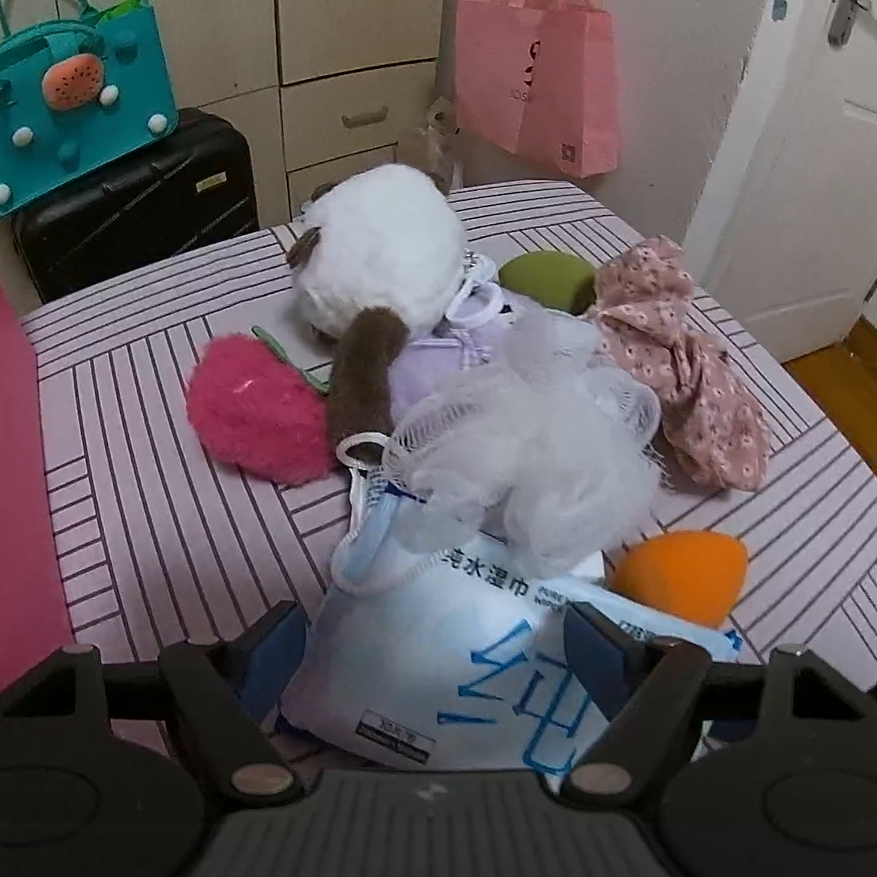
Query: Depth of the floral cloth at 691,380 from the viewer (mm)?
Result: 201 millimetres
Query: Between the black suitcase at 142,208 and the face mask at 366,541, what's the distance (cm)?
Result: 69.6 centimetres
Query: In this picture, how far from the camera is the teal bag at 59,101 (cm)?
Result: 45.7 centimetres
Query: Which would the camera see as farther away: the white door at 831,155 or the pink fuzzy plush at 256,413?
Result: the white door
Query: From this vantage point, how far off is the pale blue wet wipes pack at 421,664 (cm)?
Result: 15.6 centimetres
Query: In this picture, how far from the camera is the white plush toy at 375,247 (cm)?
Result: 20.5 centimetres
